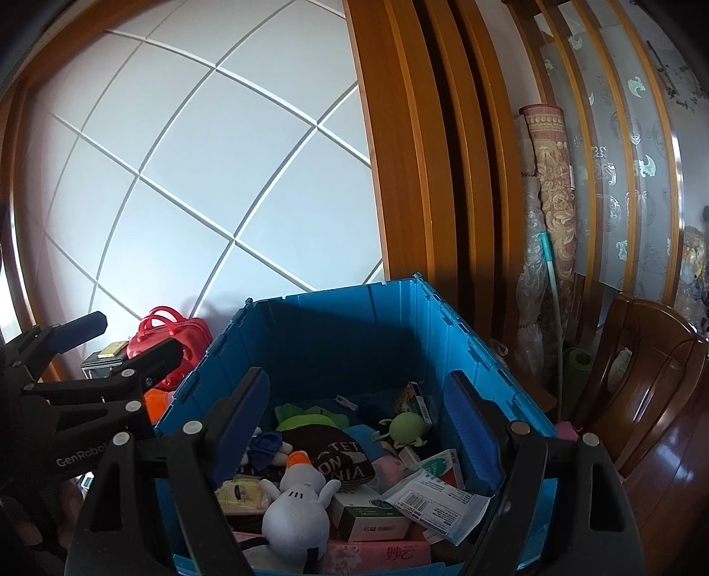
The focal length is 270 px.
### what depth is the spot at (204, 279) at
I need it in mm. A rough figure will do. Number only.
758

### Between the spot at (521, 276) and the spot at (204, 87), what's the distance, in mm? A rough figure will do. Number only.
1220

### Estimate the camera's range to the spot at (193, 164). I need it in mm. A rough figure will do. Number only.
638

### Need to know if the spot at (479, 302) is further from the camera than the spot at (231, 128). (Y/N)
Y

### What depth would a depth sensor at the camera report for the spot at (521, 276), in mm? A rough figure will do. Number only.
816

